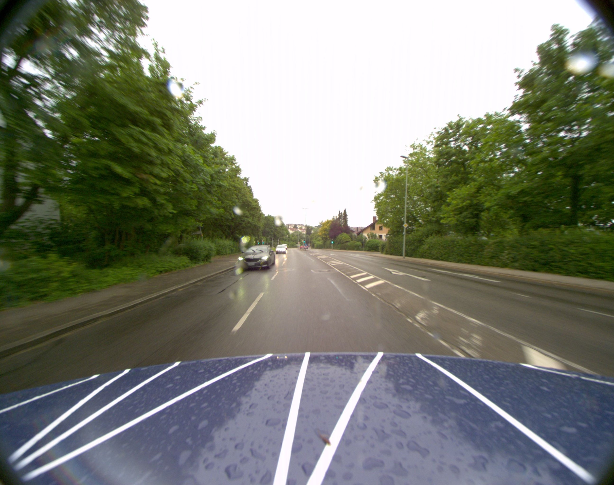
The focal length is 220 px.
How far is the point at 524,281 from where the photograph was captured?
31.6 feet

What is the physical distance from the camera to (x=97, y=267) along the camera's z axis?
1067 cm

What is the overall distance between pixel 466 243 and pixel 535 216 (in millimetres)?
3929

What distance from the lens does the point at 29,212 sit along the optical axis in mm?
7120

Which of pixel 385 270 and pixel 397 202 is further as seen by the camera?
pixel 397 202

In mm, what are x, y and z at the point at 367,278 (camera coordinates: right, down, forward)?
(2748, 1538, 9912)

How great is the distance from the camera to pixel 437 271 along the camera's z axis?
43.8ft

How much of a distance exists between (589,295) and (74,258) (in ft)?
60.7

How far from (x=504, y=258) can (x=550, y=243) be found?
106 inches

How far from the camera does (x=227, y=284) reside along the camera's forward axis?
934 centimetres

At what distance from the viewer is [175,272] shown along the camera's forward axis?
11.7 metres

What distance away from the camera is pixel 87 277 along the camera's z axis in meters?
6.83

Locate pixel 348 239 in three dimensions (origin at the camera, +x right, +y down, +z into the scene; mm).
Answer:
(10668, -1544, 56572)

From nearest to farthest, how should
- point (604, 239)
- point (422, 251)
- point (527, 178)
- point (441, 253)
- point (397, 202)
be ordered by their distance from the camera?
point (604, 239)
point (527, 178)
point (441, 253)
point (422, 251)
point (397, 202)

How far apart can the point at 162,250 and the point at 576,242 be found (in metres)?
20.0

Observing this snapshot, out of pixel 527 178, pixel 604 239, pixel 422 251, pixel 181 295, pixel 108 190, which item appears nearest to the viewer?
pixel 108 190

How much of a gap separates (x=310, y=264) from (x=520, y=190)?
13.0 m

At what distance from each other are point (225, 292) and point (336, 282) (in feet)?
14.2

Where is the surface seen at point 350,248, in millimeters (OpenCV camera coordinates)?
(10497, 861, 53344)

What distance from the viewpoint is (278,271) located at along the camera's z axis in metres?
13.3

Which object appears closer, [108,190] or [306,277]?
[108,190]

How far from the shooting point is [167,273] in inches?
433

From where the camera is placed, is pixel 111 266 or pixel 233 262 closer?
pixel 111 266
